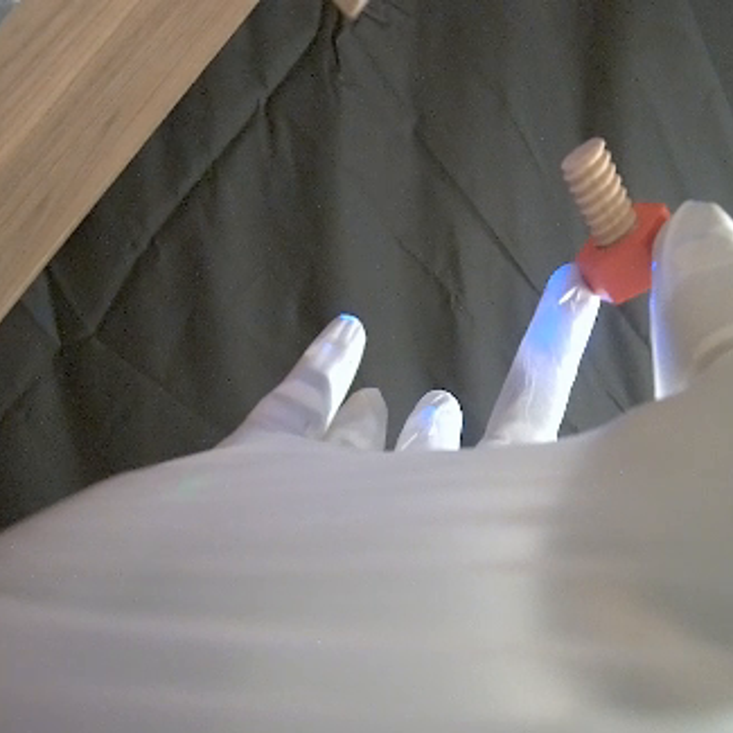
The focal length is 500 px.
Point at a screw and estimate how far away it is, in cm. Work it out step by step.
Position in the image: (605, 219)
Edges: (577, 147), (620, 237)
Size in pixels = sqrt((620 - 577)^2 + (237 - 147)^2) = 100 px
Physical size ≈ 2.3 cm
Depth = focal length * physical size / size in pixels = 500 * 2.3 / 100 = 11.5 cm
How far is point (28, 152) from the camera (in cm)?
33.5
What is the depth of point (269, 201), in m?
0.533
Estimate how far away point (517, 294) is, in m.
0.657
